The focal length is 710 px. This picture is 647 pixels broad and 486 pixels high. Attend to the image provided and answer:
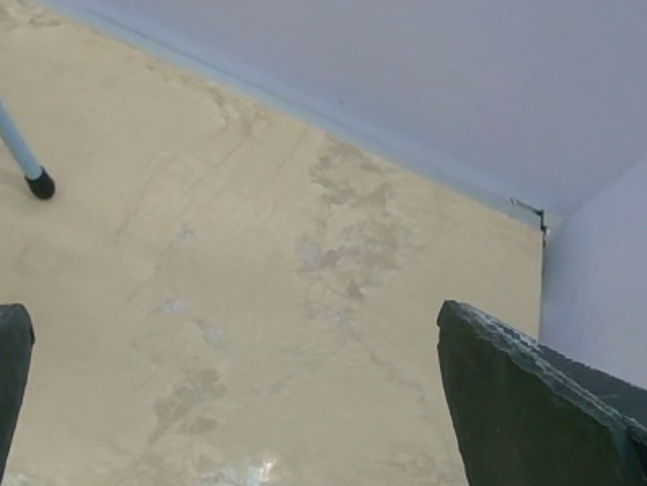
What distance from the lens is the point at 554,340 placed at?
0.70 metres

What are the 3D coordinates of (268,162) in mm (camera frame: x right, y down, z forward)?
(-54, -76, 668)

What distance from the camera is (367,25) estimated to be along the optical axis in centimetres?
66.4

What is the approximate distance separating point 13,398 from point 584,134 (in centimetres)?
67.0

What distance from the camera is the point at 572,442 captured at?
0.10m

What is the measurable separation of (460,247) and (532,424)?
24.02 inches

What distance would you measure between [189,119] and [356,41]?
175 millimetres

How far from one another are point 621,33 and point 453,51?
138mm

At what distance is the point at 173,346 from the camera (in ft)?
1.76

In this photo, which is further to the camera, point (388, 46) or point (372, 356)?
point (388, 46)

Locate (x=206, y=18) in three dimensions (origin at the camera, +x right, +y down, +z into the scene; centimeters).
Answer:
(-11.7, -22.2, 68.8)

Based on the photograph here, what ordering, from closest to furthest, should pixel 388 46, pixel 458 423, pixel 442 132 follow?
pixel 458 423
pixel 388 46
pixel 442 132

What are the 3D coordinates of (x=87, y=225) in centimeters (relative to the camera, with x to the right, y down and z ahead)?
(-19.3, -1.4, 55.9)

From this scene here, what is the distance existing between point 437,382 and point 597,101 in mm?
299

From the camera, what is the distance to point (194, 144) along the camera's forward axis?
0.65m

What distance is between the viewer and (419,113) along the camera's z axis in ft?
2.39

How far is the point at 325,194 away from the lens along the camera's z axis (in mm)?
675

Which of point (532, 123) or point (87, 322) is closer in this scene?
point (87, 322)

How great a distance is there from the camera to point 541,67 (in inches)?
26.11

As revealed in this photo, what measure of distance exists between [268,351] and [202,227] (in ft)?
0.40

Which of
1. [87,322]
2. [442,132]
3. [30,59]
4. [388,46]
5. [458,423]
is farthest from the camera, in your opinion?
[442,132]

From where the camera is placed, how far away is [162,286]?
0.56 meters
